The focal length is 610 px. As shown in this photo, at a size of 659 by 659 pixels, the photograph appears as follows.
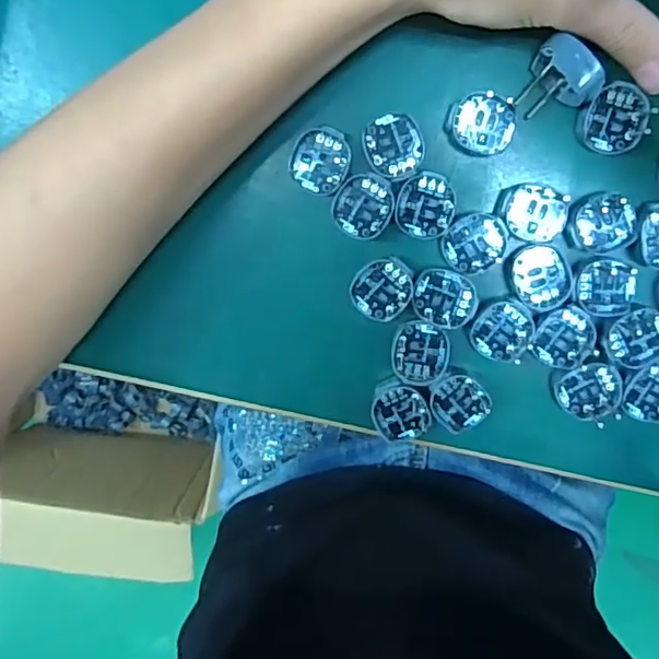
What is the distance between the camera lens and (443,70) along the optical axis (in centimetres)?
25.3

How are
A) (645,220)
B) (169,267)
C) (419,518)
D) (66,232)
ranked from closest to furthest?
(66,232)
(645,220)
(169,267)
(419,518)

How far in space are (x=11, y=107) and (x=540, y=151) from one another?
0.233 metres

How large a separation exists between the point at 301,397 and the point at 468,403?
78 millimetres

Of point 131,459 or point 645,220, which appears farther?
point 131,459

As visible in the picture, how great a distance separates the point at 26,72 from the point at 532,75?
0.717ft

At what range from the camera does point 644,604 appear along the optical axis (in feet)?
3.415

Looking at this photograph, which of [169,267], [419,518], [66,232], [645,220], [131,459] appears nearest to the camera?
[66,232]

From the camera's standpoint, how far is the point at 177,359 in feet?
0.967

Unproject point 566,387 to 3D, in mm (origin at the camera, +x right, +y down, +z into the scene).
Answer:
(106, 26, 267)

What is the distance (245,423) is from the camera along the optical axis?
1.789 ft

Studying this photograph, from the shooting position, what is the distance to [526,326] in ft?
0.863

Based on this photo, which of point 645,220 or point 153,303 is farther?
point 153,303

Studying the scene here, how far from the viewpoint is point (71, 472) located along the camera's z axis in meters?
0.938

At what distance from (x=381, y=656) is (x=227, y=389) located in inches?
5.72

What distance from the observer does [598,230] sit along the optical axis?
9.89 inches

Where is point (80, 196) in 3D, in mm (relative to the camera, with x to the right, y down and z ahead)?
(-85, -46, 215)

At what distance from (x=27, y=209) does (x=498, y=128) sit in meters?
0.181

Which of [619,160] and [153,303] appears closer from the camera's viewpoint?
[619,160]

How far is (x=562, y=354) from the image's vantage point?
26.3 centimetres

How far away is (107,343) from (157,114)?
120 mm

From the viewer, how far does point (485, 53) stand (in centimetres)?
24.9

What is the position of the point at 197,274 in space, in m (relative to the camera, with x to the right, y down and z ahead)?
(-0.060, -0.025, 0.286)
